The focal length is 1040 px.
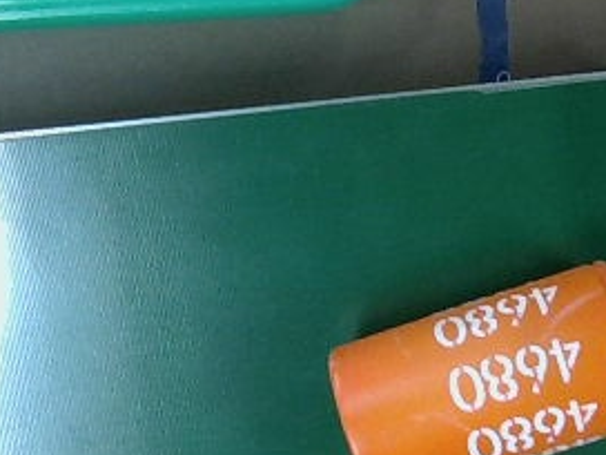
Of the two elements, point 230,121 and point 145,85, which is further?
point 145,85

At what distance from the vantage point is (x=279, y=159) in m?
0.300

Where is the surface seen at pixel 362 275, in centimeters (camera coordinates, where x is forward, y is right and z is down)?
(30.3, 1.7, 1.4)

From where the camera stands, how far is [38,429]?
317 mm

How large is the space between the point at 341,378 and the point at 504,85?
9.4 cm

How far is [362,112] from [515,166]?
46 mm

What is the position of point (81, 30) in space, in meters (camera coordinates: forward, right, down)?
(0.368, -0.076, -0.067)

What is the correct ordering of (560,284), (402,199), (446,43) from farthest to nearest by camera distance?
1. (446,43)
2. (402,199)
3. (560,284)

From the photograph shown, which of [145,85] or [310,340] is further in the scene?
[145,85]

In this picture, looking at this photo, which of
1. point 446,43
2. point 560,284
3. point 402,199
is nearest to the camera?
point 560,284

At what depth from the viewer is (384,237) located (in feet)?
0.987

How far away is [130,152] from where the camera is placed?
304mm

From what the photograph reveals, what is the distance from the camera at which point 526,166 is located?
295mm

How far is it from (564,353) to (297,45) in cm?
15.6

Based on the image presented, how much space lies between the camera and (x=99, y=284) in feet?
1.017

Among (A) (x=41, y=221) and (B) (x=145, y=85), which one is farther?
(B) (x=145, y=85)

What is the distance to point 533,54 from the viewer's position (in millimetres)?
357

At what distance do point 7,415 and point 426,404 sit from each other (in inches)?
5.26

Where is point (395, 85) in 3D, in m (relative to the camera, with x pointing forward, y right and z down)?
(0.362, 0.032, -0.049)

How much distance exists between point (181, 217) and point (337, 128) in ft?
0.171

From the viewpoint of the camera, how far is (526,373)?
0.259 m

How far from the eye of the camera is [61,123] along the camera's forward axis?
374 millimetres

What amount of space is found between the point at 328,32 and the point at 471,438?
160mm
